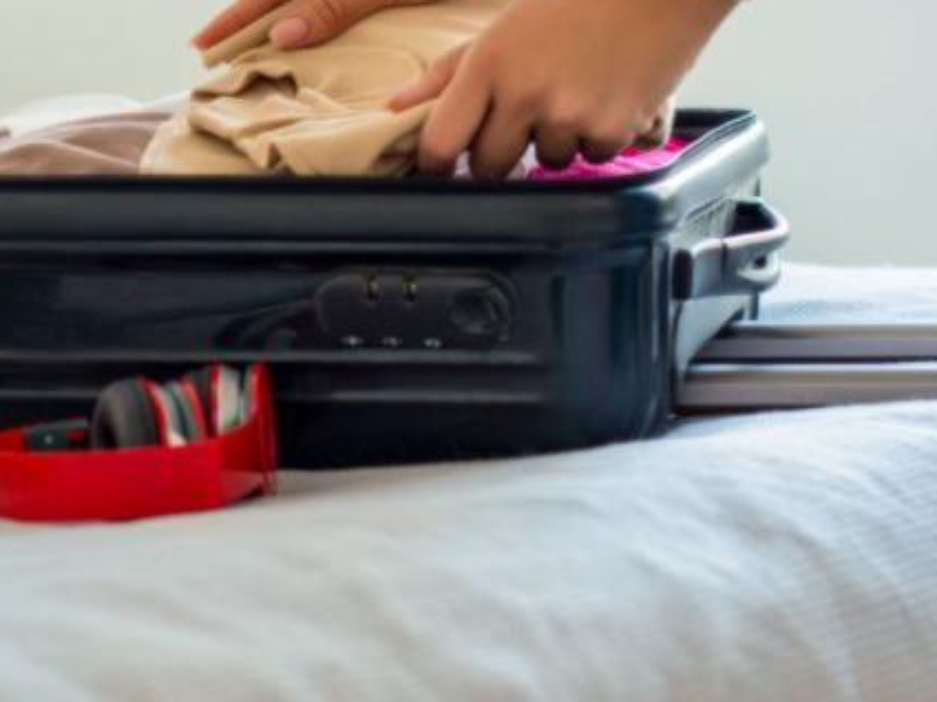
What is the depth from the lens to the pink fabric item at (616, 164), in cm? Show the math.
Edge pixels: (526, 178), (685, 148)
True size parallel to the image plane ≈ 7.5 cm
Size in the image = √((685 − 526)² + (178 − 148)²) = 162 px
Focal length ≈ 2610 px
Distance from the camera = focal length × true size ÷ size in the image = 2610 × 7.5 ÷ 162 = 120.8 cm
